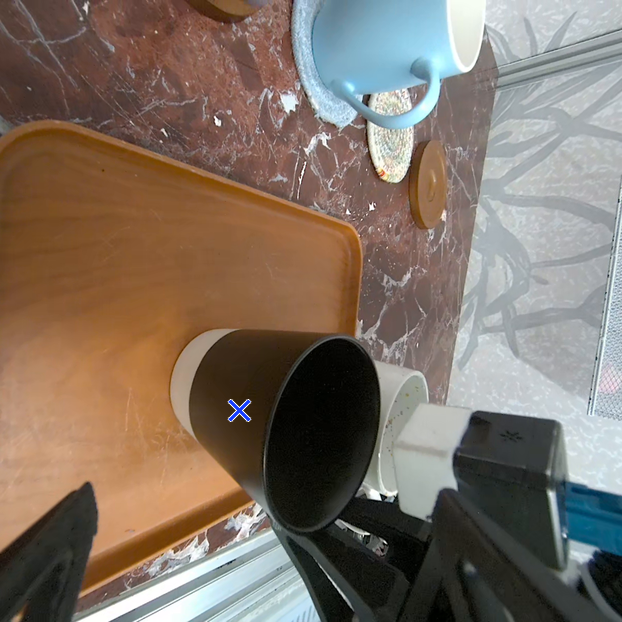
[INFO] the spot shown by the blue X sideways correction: Left 0.9 cm
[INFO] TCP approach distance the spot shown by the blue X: 6.5 cm
